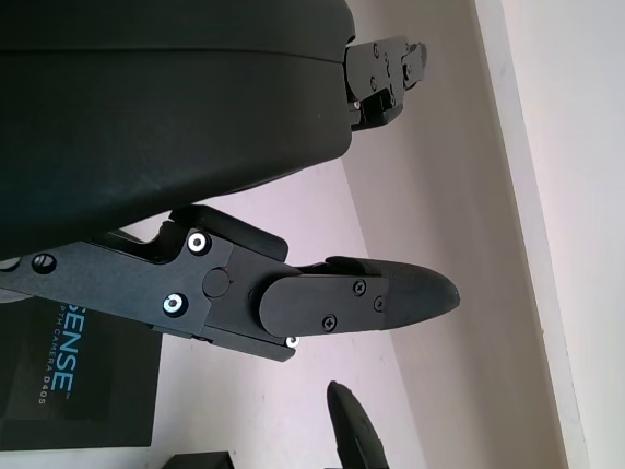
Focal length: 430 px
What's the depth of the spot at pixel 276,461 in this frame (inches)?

12.0 in

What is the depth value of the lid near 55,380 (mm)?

150 mm

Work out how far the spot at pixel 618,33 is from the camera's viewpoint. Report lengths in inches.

17.9 in

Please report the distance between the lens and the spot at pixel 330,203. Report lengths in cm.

51.3 cm

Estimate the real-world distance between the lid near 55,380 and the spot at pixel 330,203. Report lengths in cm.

39.0 cm

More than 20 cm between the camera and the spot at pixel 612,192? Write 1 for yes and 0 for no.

1

